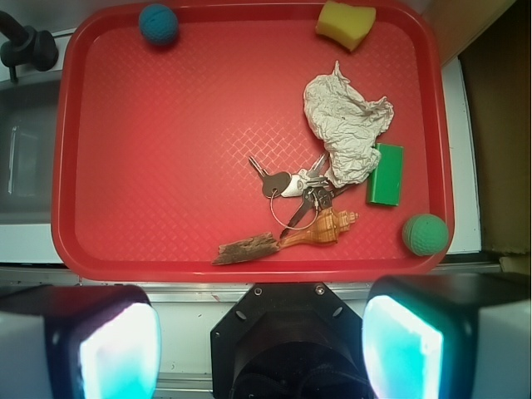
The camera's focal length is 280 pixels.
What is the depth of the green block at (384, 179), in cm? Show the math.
True size ≈ 6.5 cm
Endpoints: (382, 204), (389, 145)
Size in pixels = √((389 − 382)² + (204 − 145)²) = 59 px
Depth = focal length × true size / size in pixels = 280 × 6.5 / 59 = 30.8 cm
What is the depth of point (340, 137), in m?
0.285
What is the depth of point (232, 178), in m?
0.307
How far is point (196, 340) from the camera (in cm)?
29.9
